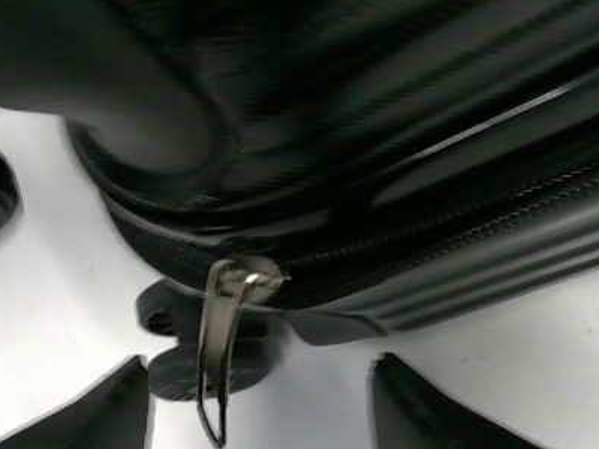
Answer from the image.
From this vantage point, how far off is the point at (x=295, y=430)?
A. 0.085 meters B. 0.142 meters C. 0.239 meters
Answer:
C
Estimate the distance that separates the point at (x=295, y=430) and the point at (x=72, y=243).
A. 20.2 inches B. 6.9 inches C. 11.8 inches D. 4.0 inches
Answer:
B
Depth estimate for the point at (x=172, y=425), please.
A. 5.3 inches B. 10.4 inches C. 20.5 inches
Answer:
B
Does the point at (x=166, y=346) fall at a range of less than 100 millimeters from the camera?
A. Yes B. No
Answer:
B
